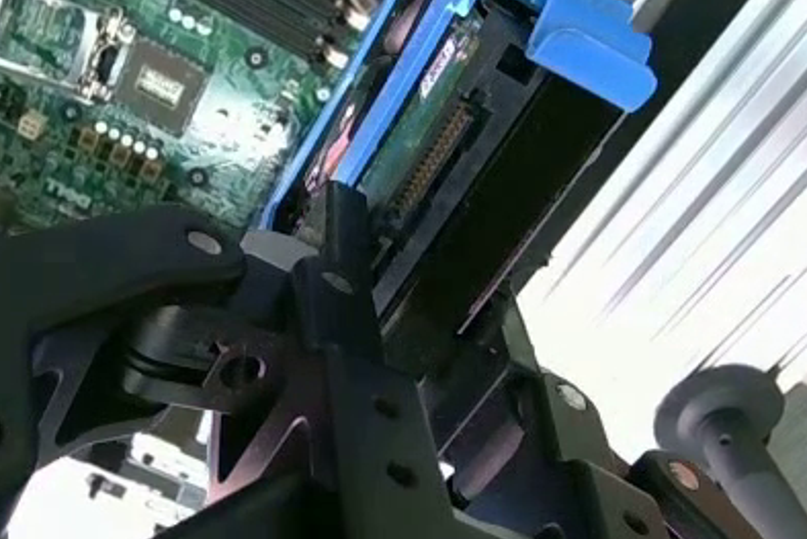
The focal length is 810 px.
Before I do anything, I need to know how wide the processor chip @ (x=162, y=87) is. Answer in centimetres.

4.1 centimetres.

